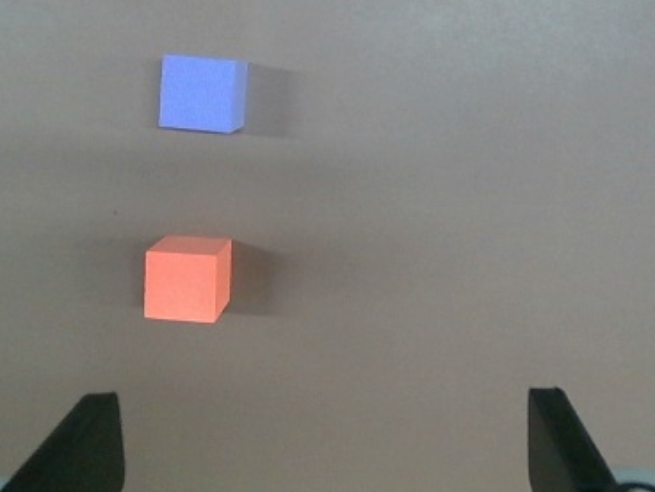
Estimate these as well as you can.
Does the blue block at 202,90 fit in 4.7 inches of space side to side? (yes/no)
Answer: Yes
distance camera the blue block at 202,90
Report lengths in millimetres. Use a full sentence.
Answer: From where the picture was taken, the blue block at 202,90 is about 568 millimetres away.
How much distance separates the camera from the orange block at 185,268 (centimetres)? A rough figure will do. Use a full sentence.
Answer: The camera is separated from the orange block at 185,268 by 59 centimetres.
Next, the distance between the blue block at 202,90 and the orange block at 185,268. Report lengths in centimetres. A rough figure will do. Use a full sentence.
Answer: The blue block at 202,90 and the orange block at 185,268 are 15 centimetres apart.
